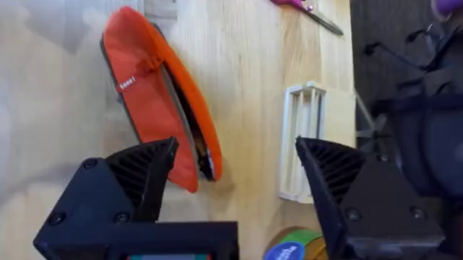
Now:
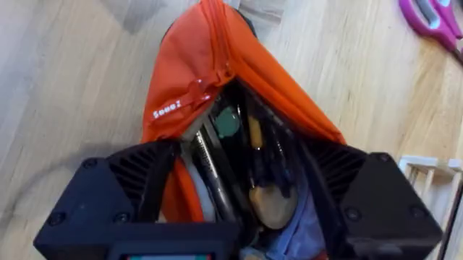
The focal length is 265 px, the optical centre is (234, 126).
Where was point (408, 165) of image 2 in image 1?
[290, 93]
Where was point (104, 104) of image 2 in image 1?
[70, 106]
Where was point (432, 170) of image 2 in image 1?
[302, 92]
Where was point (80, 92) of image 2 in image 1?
[50, 103]
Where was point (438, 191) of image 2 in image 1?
[309, 105]
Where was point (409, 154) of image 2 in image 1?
[291, 86]
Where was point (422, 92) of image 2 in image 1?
[289, 42]
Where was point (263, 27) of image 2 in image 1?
[166, 25]
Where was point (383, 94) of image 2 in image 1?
[263, 51]
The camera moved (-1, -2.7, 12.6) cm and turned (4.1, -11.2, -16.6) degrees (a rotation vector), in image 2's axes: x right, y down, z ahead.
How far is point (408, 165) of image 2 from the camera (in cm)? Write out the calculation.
Same point in image 1: (290, 93)
Lens distortion: small
Corrected for the turn = (290, 93) rotated by (-4.1, 11.2, 16.6) degrees = (351, 137)
Parallax in x = 351 − 408 = -57 px
Pixels from centre = 351 − 234 = 117 px
Depth = (focal length × move right − pixels from centre × move ahead) / parallax = (265 × (-1) − 117 × 12.6) / (-57) = (-265 − 1474.2) / (-57) = -1739.2 / (-57) = 30.5 cm
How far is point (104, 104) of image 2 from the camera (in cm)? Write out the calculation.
Same point in image 1: (70, 106)
Lens distortion: small
Corrected for the turn = (70, 106) rotated by (-4.1, 11.2, 16.6) degrees = (143, 91)
Parallax in x = 143 − 104 = 39 px
Pixels from centre = 143 − 234 = -91 px
Depth = (focal length × move right − pixels from centre × move ahead) / parallax = (265 × (-1) − (-91) × 12.6) / 39 = (-265 − (-1146.6)) / 39 = 881.6 / 39 = 22.6 cm
